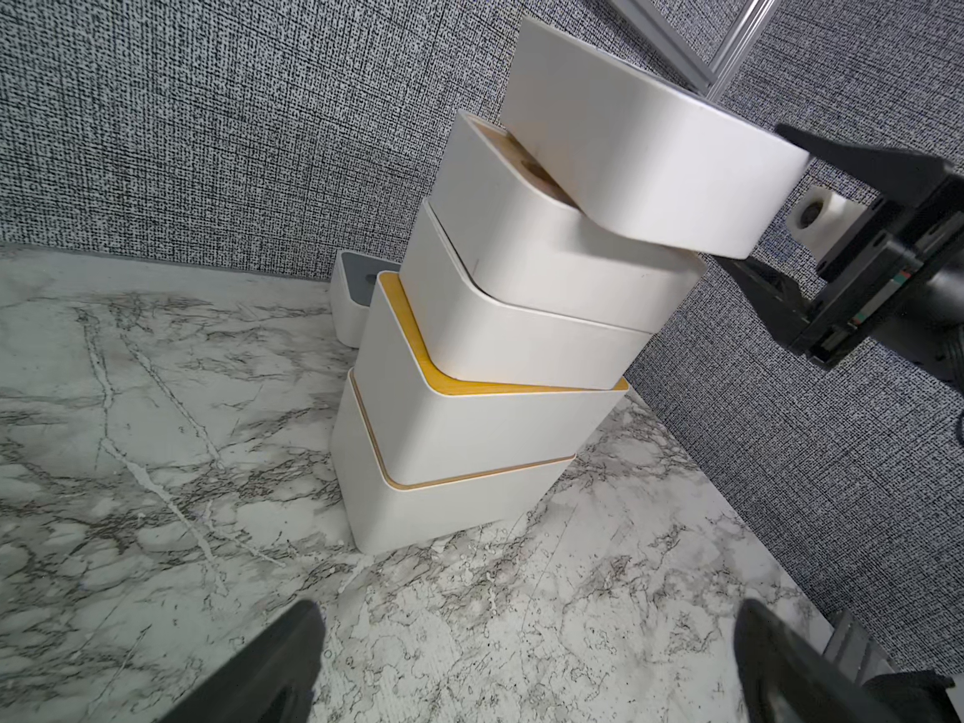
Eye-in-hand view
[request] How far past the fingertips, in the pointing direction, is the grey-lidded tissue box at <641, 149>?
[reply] 13.8 cm.
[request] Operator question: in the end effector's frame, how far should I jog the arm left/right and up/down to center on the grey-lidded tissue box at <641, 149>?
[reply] 5.2 cm to the right; 9.1 cm up.
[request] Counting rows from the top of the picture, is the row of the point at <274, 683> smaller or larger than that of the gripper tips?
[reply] Larger.
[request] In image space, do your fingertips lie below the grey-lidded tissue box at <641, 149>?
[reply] Yes.
